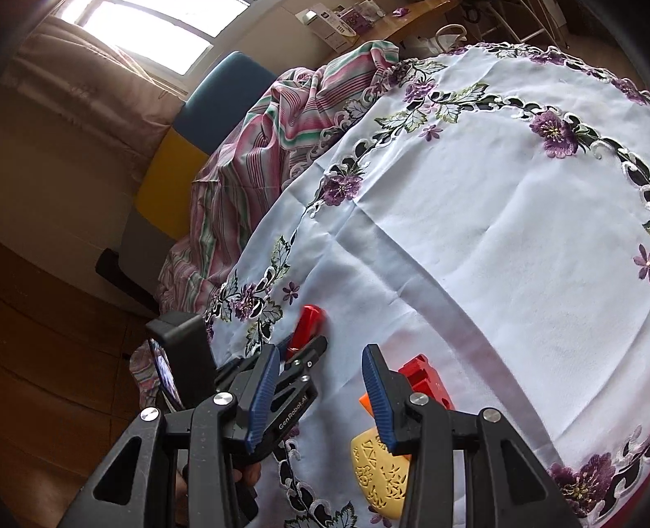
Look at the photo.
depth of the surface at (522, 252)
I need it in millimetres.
about 143 millimetres
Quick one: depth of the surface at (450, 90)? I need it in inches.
about 10.3 inches
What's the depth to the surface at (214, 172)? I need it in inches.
about 25.6 inches
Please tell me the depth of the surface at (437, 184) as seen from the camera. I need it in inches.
about 8.8 inches
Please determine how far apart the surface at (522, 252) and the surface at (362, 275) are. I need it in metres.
about 0.150 metres
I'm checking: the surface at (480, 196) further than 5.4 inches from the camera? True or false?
true
